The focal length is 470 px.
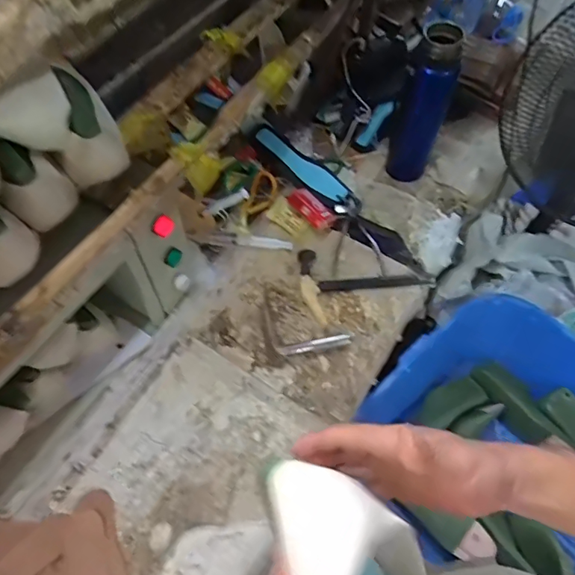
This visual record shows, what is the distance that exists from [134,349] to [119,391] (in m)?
0.071

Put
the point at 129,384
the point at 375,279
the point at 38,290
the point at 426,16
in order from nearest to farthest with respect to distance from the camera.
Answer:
1. the point at 38,290
2. the point at 129,384
3. the point at 375,279
4. the point at 426,16

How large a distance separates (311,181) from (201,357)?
15.57 inches

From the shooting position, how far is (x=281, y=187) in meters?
0.903

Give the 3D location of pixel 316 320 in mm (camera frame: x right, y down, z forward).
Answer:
(48, 56, 791)

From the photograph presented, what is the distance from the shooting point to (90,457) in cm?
68.0

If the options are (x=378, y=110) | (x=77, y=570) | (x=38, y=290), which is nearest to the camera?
(x=38, y=290)

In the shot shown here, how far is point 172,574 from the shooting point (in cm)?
60.9

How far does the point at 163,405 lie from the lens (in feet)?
2.346

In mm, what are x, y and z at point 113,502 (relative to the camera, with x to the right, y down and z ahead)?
(-237, 295, 648)

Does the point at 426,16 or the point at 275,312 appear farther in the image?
the point at 426,16

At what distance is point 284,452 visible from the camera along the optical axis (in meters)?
0.683

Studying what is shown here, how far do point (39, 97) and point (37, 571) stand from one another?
1.852 feet

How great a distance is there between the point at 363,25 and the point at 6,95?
78.1 centimetres

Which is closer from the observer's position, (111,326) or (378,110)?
(111,326)

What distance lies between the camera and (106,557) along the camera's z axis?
2.011 feet

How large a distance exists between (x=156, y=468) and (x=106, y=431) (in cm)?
9.7

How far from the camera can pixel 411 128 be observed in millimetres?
882

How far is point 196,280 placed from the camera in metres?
0.816

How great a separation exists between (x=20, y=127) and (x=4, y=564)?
53.3cm

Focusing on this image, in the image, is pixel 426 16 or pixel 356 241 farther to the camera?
pixel 426 16

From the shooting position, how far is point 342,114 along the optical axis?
0.962 m

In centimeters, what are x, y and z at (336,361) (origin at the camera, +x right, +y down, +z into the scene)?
(7.9, 11.8, 76.2)
